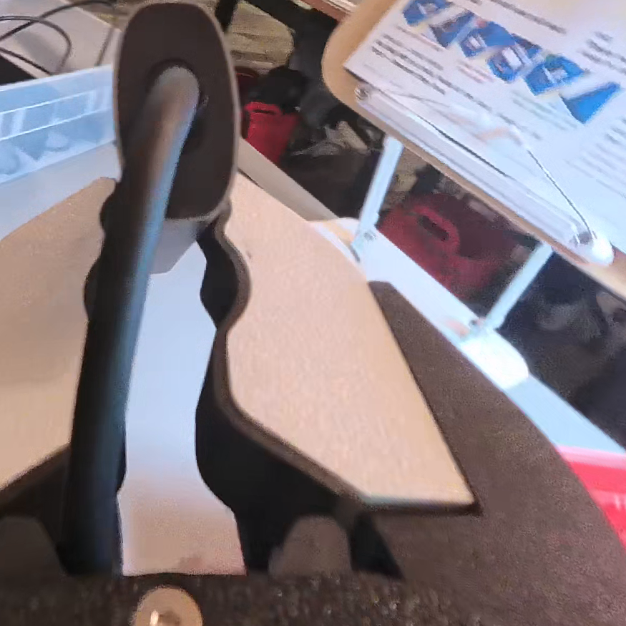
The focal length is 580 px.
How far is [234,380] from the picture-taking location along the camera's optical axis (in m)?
0.079

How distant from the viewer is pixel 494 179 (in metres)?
0.424

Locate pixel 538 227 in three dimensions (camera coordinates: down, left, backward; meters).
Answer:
(-0.063, -0.141, -0.431)

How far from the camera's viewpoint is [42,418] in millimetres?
69

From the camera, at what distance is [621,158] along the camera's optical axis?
41.6 centimetres

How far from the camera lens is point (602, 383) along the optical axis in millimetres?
1488

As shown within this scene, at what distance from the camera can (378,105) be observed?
18.33 inches

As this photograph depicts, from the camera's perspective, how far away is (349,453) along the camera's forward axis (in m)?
0.075

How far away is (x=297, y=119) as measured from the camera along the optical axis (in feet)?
7.315

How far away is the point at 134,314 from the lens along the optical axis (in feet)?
0.240
